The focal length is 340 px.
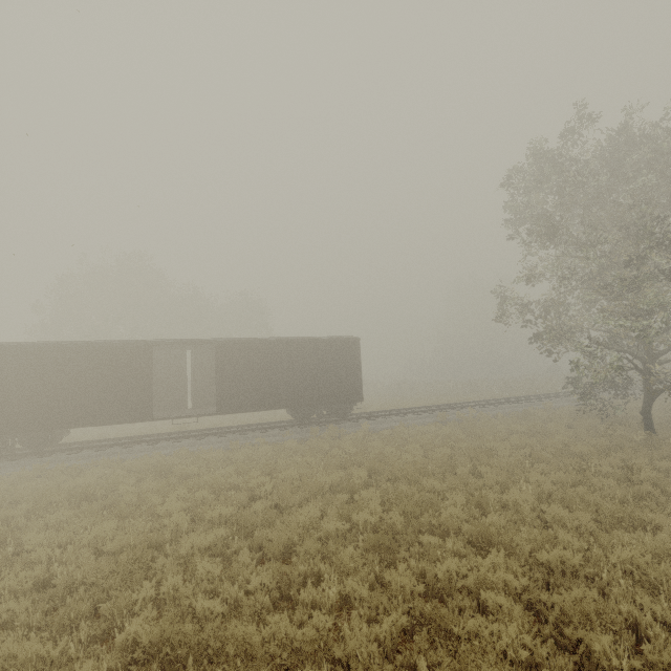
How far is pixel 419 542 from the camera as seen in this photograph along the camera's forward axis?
723cm

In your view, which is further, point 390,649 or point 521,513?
point 521,513

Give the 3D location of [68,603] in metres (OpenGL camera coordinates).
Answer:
(-4.31, -4.33, -5.42)

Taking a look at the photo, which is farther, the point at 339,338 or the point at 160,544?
the point at 339,338

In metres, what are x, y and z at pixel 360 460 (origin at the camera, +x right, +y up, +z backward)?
(0.91, -4.64, -12.41)

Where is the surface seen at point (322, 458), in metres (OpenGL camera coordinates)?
(-0.52, -4.86, -13.24)

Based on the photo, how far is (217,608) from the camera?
494 centimetres

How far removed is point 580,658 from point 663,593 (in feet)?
4.92

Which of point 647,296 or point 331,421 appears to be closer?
point 647,296

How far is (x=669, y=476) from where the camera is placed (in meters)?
9.59

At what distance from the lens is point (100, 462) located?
13523 millimetres

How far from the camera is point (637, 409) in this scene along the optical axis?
19.0 m

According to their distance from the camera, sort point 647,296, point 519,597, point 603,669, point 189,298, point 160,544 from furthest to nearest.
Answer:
point 189,298 > point 647,296 > point 160,544 > point 519,597 > point 603,669

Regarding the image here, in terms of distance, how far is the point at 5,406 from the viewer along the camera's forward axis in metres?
13.8

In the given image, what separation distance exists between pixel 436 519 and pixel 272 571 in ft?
11.8

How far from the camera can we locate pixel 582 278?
45.0 feet

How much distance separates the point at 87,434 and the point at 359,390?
17.5m

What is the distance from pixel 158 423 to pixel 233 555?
21.7 m

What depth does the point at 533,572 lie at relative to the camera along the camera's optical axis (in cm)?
571

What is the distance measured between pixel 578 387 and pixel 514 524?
13.5 metres

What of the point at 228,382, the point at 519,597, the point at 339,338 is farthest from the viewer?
the point at 339,338

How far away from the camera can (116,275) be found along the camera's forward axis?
3472 centimetres
